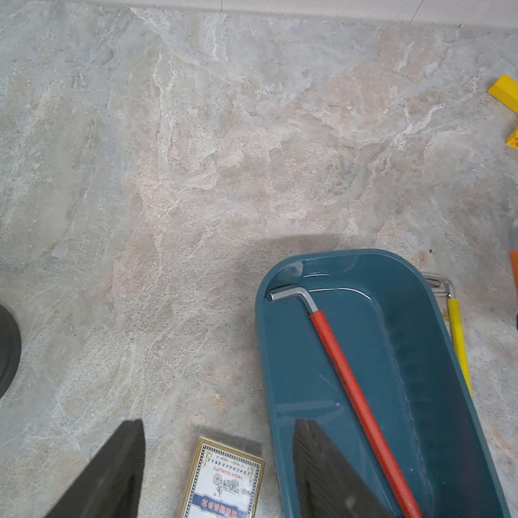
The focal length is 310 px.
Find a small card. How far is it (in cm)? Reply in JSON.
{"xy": [225, 473], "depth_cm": 25.2}
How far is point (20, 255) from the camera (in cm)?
32.0
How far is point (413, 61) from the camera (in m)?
0.464
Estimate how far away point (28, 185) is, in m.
0.349
